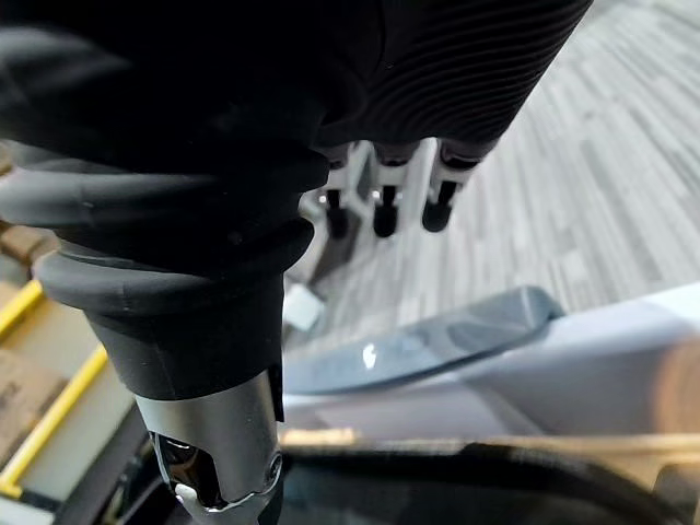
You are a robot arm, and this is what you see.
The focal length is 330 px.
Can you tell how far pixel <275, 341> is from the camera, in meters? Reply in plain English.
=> The distance from the camera to pixel <275, 341> is 0.080 meters.
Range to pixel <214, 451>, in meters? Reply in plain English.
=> Relative to the camera, pixel <214, 451> sits at a depth of 0.080 meters.
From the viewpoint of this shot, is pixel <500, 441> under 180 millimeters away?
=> Yes.
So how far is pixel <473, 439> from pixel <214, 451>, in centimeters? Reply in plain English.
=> Straight-line distance, pixel <473, 439> to pixel <214, 451>: 9.6 centimeters.
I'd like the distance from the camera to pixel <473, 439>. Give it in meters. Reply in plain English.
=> The range from the camera to pixel <473, 439> is 0.126 meters.
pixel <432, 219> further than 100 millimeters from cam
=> Yes.
